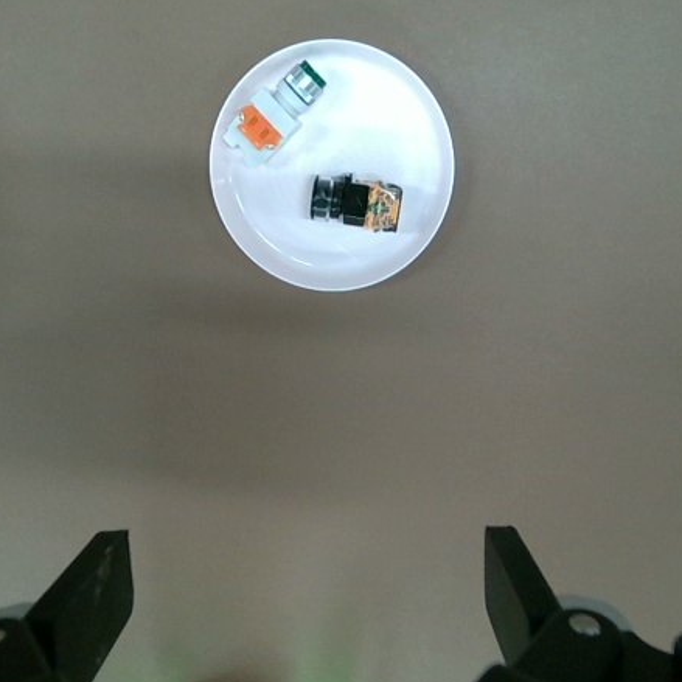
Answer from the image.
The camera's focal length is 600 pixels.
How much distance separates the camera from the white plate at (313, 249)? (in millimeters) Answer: About 481 mm from the camera.
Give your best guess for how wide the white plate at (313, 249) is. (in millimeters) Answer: I'd say 185 mm.
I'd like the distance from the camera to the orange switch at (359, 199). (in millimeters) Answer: Roughly 446 mm.
